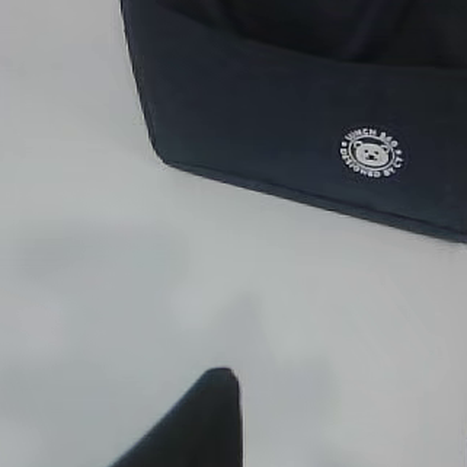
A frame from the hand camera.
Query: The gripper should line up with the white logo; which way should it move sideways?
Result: right
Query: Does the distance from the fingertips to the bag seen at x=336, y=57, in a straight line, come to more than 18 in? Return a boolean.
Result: False
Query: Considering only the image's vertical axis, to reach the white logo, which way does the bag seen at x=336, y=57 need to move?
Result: down
